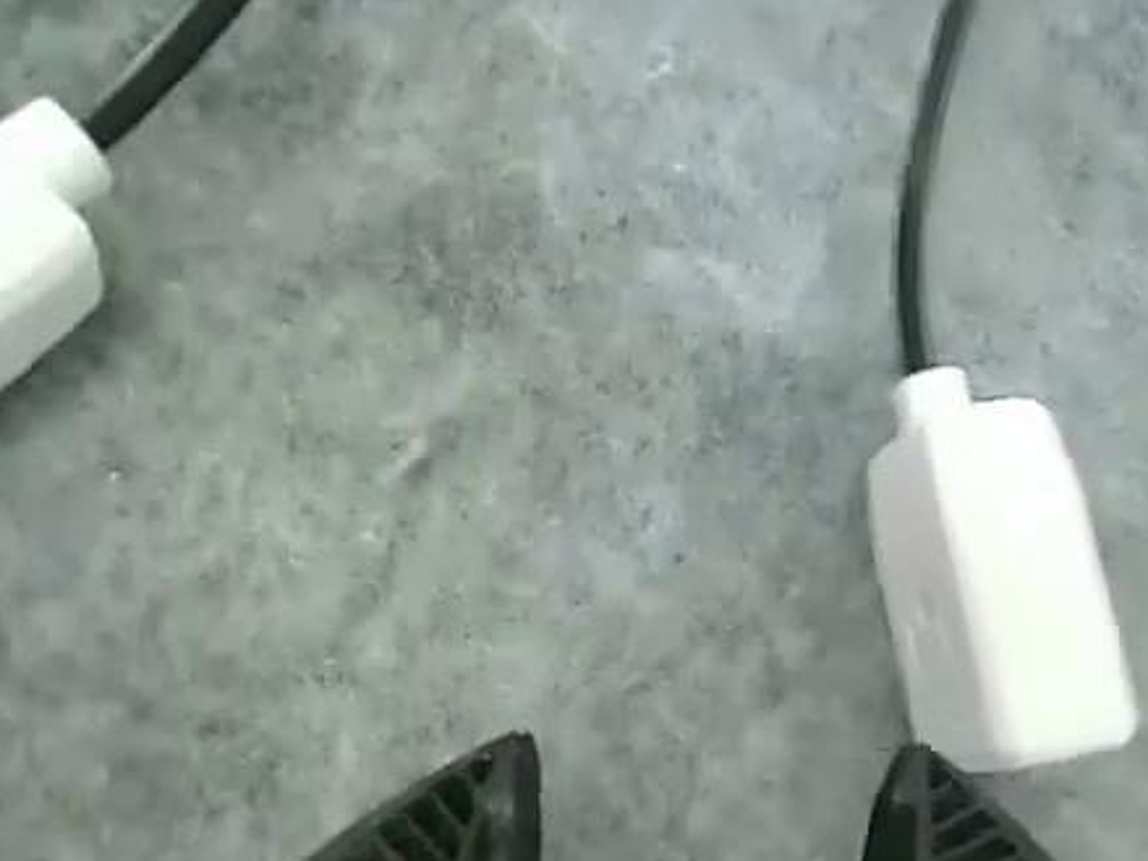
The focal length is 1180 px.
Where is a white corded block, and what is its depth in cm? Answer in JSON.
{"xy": [992, 577], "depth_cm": 15.8}
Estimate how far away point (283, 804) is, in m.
0.15
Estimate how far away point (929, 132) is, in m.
0.20
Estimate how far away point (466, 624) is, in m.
0.16
